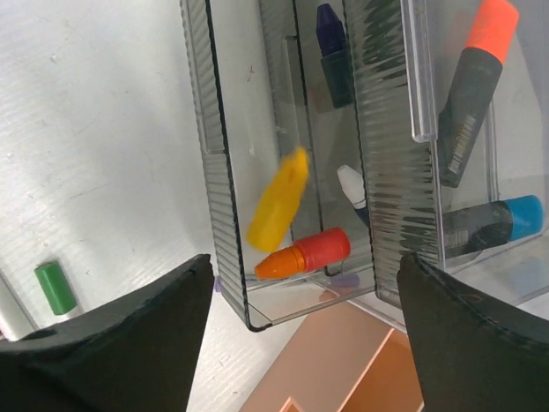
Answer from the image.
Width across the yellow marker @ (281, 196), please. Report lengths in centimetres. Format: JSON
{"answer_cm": 2.2}

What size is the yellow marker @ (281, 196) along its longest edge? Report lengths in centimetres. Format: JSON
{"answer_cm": 6.3}

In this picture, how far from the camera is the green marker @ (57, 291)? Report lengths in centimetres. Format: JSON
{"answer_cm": 22.6}

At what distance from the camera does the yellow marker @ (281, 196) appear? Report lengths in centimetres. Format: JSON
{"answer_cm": 21.2}

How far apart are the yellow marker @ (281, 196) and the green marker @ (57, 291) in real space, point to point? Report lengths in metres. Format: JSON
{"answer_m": 0.147}

